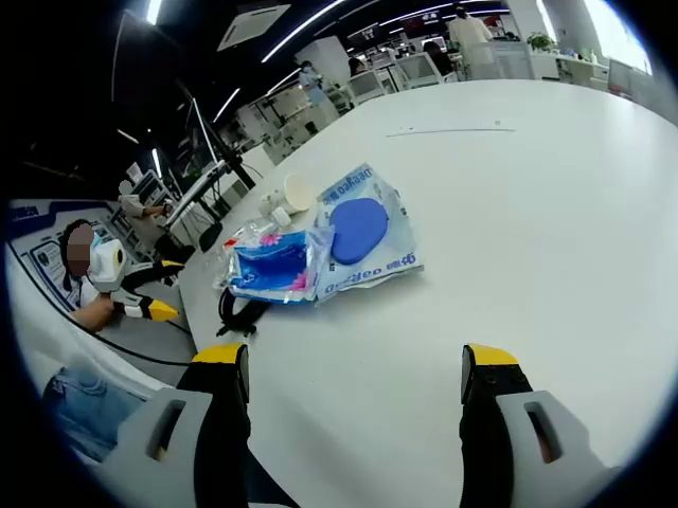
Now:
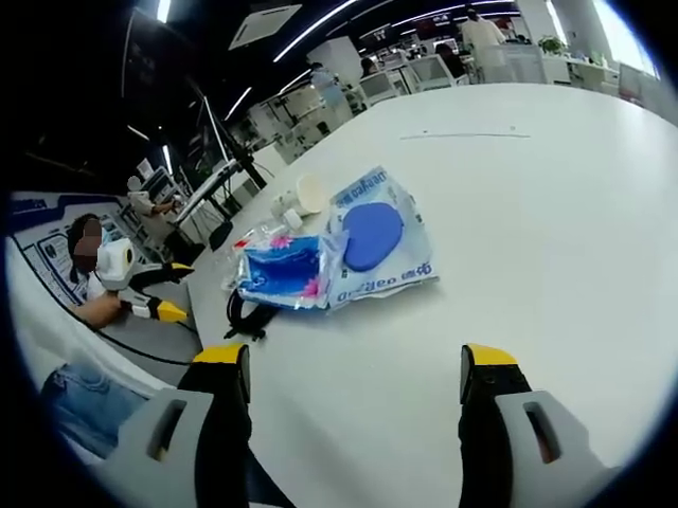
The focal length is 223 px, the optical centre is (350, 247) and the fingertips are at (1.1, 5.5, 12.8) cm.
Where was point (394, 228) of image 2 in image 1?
[379, 222]
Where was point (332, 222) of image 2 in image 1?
[319, 219]
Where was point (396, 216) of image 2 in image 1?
[382, 211]
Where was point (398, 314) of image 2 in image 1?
[385, 304]
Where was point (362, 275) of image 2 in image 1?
[349, 268]
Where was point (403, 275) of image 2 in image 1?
[388, 266]
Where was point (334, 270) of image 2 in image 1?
[322, 264]
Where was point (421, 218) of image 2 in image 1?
[405, 211]
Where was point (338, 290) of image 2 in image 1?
[325, 283]
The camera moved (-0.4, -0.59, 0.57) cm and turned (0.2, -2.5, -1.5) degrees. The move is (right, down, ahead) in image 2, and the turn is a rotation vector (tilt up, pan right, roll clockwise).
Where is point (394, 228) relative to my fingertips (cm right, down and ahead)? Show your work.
Same point in image 1: (379, 222)
Lens distortion: small
Corrected for the turn = (379, 222) rotated by (-0.2, 2.5, 1.5) degrees = (390, 224)
Disparity in x = 390 - 394 = -4 px, too small to triangulate
Depth ~ 24.7 cm
Right of the camera = (x - centre x) * depth / focal length = (394 - 350) * 24.7 / 223 = 4.9 cm
Down from the camera = (y - centre y) * depth / focal length = (228 - 247) * 24.7 / 223 = -2.1 cm
Offset = (right, down, depth) - fingertips = (4.9, -2.1, 24.7) - (1.1, 5.5, 12.8) = (3.8, -7.6, 11.9) cm
Is that point where the fingertips would close? no
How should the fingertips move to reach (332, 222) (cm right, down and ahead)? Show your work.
Same point in image 1: (319, 219)
Lens distortion: small
Corrected for the turn = (319, 219) rotated by (-0.2, 2.5, 1.5) degrees = (330, 219)
Disparity in y = 219 - 222 = -3 px, too small to triangulate
Depth ~ 31.8 cm
Right of the camera = (x - centre x) * depth / focal length = (332 - 350) * 31.8 / 223 = -2.6 cm
Down from the camera = (y - centre y) * depth / focal length = (222 - 247) * 31.8 / 223 = -3.6 cm
Offset = (right, down, depth) - fingertips = (-2.6, -3.6, 31.8) - (1.1, 5.5, 12.8) = (-3.7, -9.1, 19.0) cm
Is that point where the fingertips would close? no
